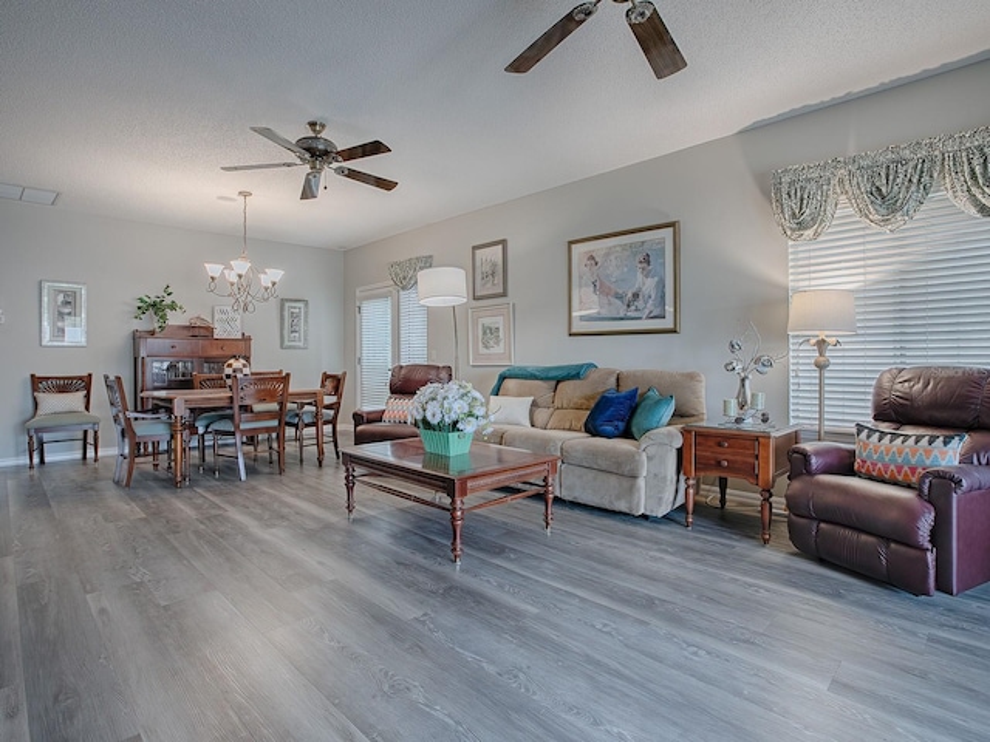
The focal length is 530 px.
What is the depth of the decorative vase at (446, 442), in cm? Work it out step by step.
Endpoints: (419, 436), (472, 440)
Physical span ≈ 33.1 cm
Apparent span = sqrt((472 - 419)^2 + (440 - 436)^2) = 53 px
Depth = focal length * physical span / apparent span = 530 * 33.1 / 53 = 331.0 cm
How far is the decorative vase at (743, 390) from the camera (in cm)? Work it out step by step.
Endpoints: (746, 375), (741, 410)
Physical span ≈ 23.7 cm
Apparent span = sqrt((746 - 741)^2 + (410 - 375)^2) = 35 px
Depth = focal length * physical span / apparent span = 530 * 23.7 / 35 = 358.9 cm
